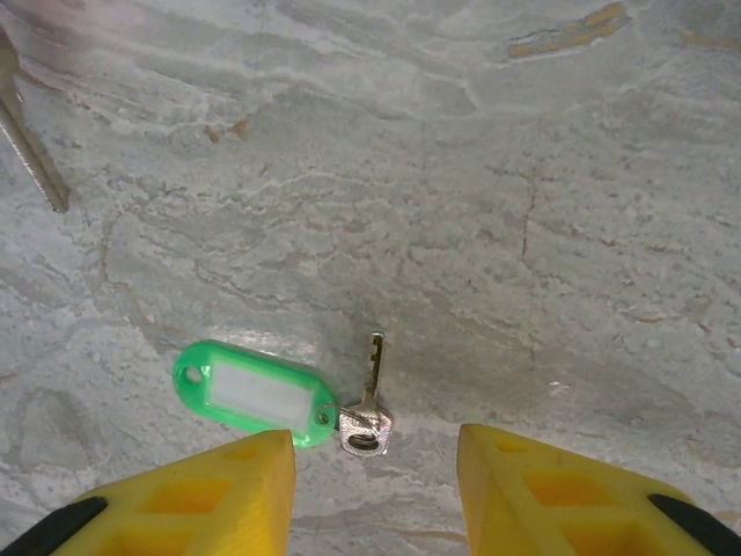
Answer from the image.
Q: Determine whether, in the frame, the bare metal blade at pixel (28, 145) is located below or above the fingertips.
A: Above
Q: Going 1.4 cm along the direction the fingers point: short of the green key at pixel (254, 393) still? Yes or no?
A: Yes
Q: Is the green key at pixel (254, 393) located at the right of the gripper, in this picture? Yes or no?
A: No
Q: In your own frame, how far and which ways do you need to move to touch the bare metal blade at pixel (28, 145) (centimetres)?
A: left by 9.5, up by 5.3 and forward by 5.7
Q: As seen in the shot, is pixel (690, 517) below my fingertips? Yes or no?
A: Yes
